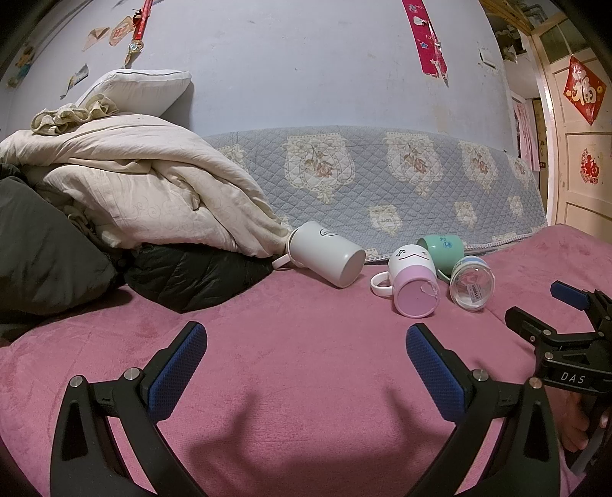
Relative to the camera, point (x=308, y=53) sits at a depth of 575 mm.
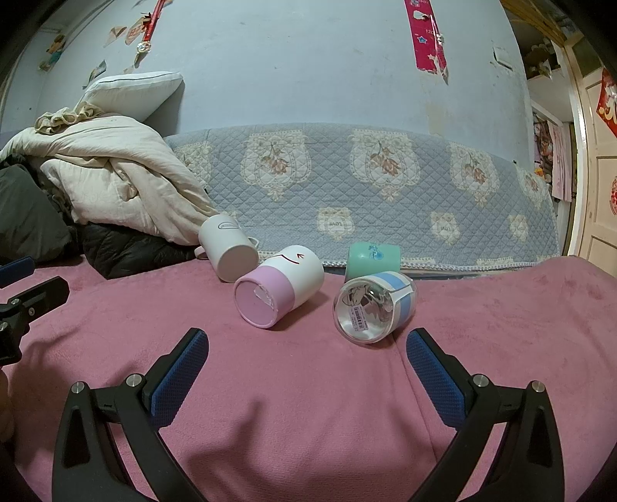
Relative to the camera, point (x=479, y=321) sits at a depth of 266 mm.
